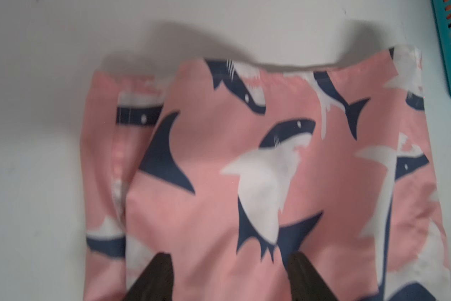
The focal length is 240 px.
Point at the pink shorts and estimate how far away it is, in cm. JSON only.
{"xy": [240, 164], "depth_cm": 17.2}
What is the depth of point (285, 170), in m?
0.194
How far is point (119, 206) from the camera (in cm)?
15.7
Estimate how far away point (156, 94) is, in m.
0.182
